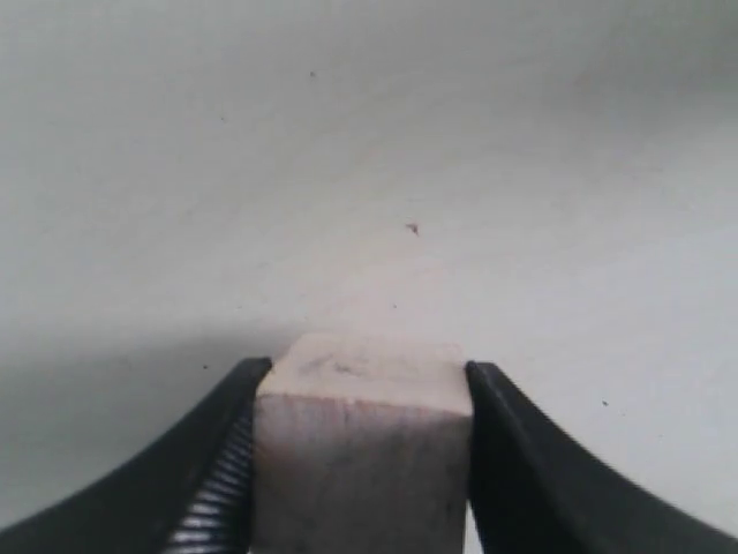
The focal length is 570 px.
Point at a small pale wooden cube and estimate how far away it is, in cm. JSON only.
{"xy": [362, 424], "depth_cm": 9.4}
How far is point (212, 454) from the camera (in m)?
0.08
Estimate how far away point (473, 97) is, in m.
0.13
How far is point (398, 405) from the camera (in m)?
0.10
